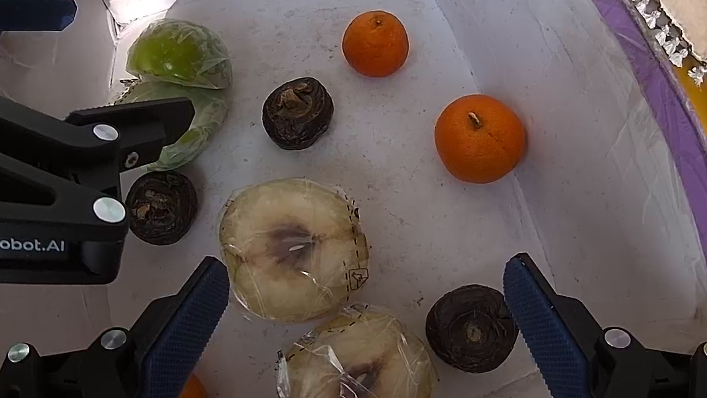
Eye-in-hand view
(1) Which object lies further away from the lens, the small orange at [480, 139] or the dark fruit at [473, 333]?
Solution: The small orange
